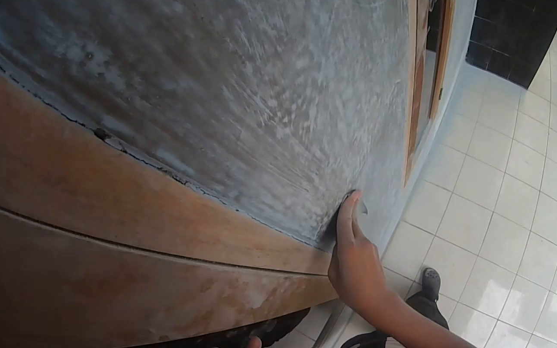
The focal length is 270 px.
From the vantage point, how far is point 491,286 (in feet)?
3.457

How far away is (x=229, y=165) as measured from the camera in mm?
167

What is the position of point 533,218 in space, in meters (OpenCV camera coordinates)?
(1.593, 0.221, 1.088)

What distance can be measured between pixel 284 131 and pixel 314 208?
0.442 feet

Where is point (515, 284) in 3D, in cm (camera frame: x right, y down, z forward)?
(136.7, 61.7, 98.9)

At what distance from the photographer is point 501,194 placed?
1.234 m

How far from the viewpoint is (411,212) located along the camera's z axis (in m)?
1.444

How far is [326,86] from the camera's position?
21.7cm

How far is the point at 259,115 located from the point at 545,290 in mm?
1877

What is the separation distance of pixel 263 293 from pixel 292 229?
0.080 meters

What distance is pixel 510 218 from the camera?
115.4cm

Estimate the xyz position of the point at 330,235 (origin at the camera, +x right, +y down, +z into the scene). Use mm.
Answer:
(78, 93, 391)

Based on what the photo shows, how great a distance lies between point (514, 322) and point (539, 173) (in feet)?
3.477

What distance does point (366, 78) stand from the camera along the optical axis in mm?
273

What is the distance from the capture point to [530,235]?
1054 mm

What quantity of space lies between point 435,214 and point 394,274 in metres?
0.441

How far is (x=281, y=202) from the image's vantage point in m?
0.239
